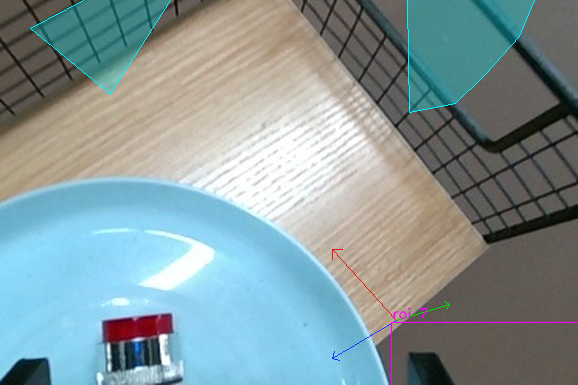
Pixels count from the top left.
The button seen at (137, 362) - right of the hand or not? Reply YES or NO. NO
